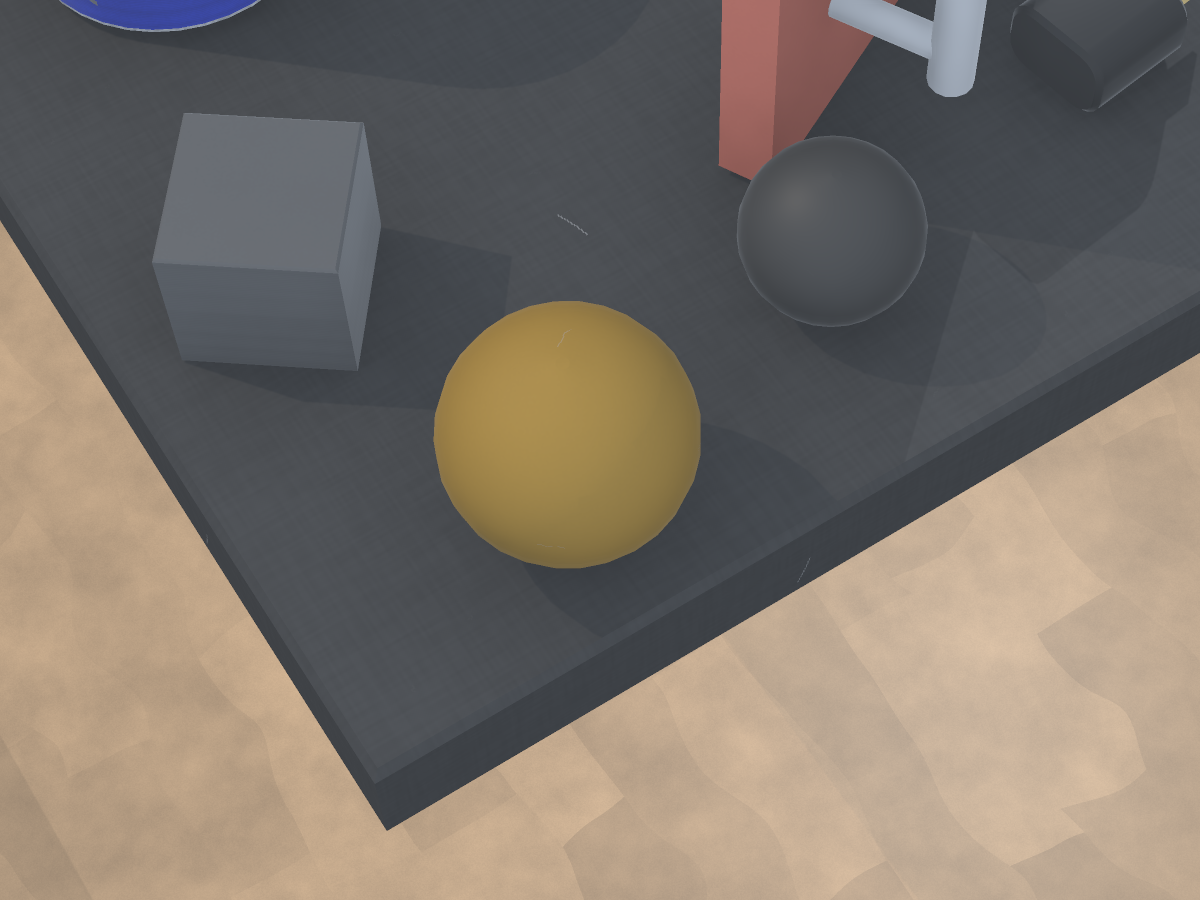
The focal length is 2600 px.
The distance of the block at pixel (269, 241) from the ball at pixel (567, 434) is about 8.8cm.
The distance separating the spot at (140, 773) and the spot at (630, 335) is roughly 104.0cm.
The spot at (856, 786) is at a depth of 150.1cm.
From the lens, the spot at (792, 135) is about 61.0cm away.
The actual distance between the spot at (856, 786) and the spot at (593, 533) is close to 99.6cm.
